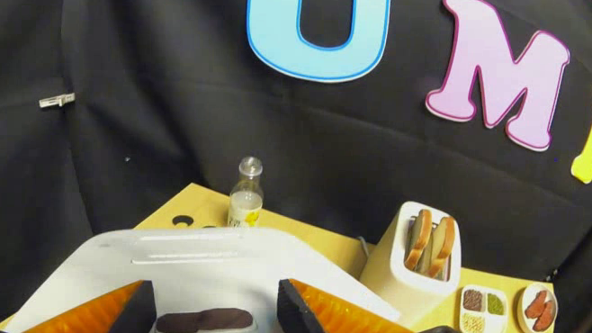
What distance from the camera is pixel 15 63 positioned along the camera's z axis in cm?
38.8

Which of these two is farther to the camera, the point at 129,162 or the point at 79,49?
the point at 129,162

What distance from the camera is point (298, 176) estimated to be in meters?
0.648

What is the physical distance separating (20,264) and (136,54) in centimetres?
80.2

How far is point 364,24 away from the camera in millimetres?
479

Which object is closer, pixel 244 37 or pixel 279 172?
pixel 244 37

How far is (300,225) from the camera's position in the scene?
2.115 ft

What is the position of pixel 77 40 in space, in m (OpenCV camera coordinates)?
(-0.527, -0.380, 0.508)

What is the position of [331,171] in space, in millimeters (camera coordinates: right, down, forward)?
(79, 12, 632)

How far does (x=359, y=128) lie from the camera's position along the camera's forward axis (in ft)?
1.899

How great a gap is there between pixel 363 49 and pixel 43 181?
0.883 meters

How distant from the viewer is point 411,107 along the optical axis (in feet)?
1.767

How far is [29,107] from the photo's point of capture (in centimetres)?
46.8

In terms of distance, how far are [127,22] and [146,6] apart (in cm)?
6.9

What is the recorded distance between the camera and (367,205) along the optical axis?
65.5cm

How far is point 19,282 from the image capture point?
1.693 ft

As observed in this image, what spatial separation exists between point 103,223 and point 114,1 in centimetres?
75.0

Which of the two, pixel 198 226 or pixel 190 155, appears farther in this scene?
pixel 190 155

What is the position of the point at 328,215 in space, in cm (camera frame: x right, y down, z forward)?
(8.3, 13.1, 68.3)

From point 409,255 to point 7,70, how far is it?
2.967 feet

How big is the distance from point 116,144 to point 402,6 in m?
0.790
